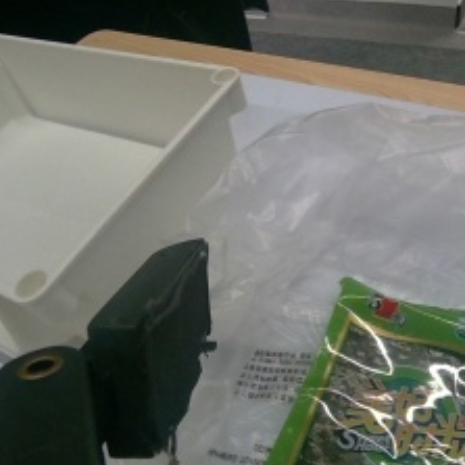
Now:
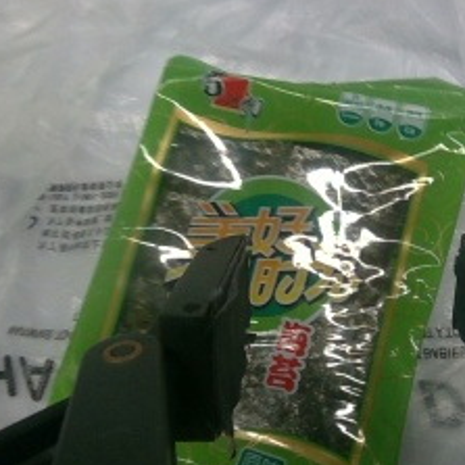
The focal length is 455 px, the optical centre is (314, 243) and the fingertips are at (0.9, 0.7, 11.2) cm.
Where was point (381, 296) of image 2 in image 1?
out of view
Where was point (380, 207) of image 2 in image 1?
out of view
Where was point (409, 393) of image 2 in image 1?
out of view
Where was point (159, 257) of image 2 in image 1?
[330, 411]
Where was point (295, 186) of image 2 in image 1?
[425, 374]
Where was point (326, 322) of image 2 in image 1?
out of view
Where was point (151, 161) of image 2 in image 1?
[328, 346]
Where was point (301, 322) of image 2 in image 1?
out of view
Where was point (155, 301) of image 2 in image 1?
[326, 442]
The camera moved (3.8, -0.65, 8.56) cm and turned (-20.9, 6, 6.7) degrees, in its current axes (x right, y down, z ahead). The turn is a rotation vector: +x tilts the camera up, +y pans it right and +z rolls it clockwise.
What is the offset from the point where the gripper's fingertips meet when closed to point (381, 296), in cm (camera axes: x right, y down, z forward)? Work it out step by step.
Same point in image 1: out of view, so can't triangulate
Depth ≈ 13.3 cm
Right of the camera = (x - centre x) · depth / focal length = (381 - 314) · 13.3 / 455 = 2.0 cm
Down from the camera = (y - centre y) · depth / focal length = (296 - 243) · 13.3 / 455 = 1.5 cm
From the fingertips = (right, down, depth) - fingertips = (2.0, 1.5, 13.3) - (0.9, 0.7, 11.2) = (1.1, 0.8, 2.1) cm
If I closed now, would that point be between the fingertips? no
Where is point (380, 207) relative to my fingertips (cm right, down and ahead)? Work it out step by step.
Same point in image 1: out of view, so can't triangulate
Depth ≈ 13.8 cm
Right of the camera = (x - centre x) · depth / focal length = (380 - 314) · 13.8 / 455 = 2.0 cm
Down from the camera = (y - centre y) · depth / focal length = (207 - 243) · 13.8 / 455 = -1.1 cm
From the fingertips = (right, down, depth) - fingertips = (2.0, -1.1, 13.8) - (0.9, 0.7, 11.2) = (1.1, -1.8, 2.6) cm
If I closed now, would that point be between the fingertips? no
